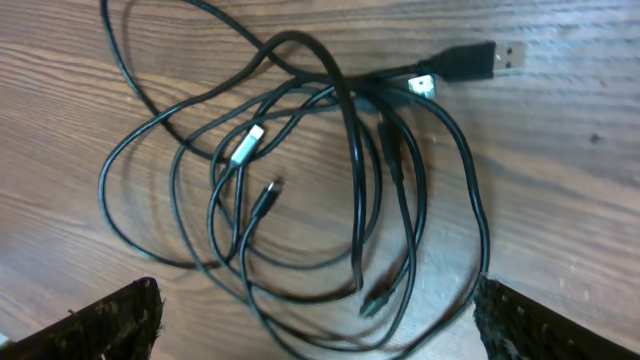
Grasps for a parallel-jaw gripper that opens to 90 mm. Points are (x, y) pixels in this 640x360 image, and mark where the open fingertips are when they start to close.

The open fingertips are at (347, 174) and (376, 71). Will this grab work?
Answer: Yes

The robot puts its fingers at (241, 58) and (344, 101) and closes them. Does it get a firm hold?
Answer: No

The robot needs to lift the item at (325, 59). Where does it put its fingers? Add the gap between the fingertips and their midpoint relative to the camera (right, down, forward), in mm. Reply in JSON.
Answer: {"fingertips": [[329, 108], [373, 82]], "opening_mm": 29, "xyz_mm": [16, -47, 183]}

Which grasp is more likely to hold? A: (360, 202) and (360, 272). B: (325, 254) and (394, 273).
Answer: B

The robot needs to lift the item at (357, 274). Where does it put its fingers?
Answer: [[339, 254], [381, 263]]

